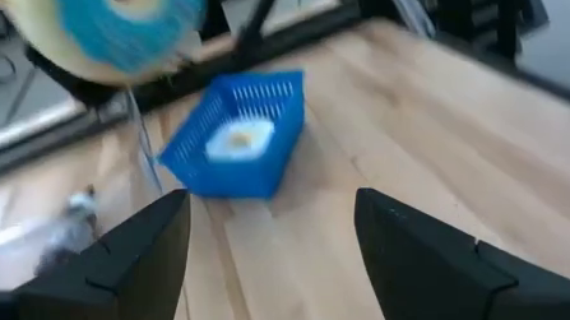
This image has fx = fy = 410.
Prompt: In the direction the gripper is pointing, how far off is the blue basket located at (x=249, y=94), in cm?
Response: 36.7 centimetres

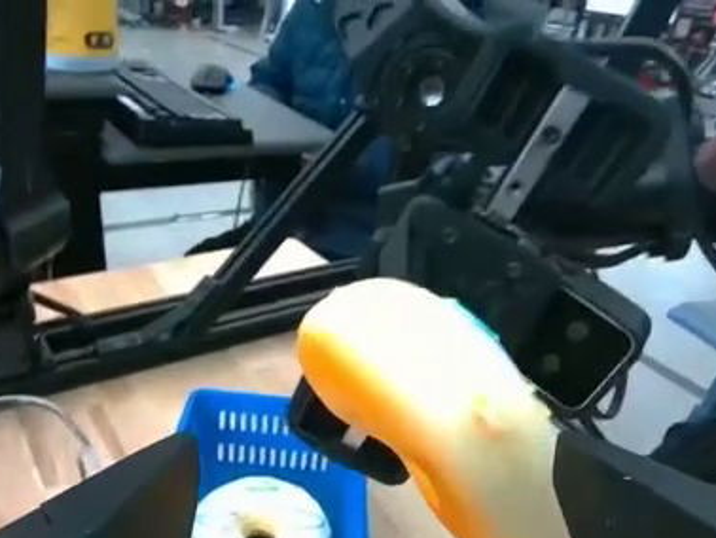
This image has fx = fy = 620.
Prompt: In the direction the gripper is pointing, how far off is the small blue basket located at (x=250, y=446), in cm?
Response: 26.6 centimetres

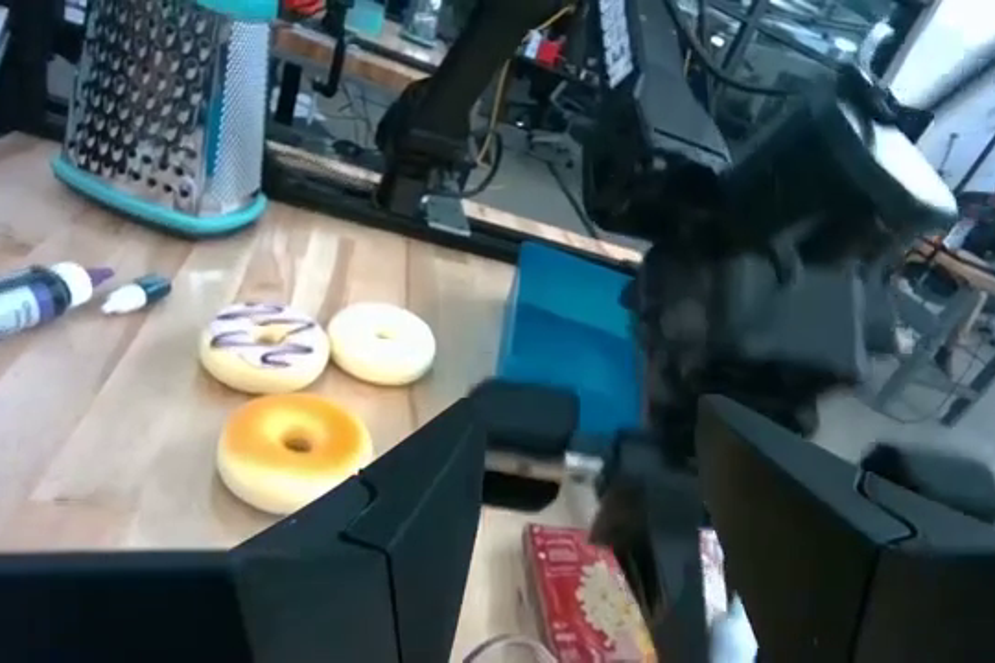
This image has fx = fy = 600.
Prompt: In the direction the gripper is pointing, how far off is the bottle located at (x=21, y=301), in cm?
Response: 23.1 centimetres

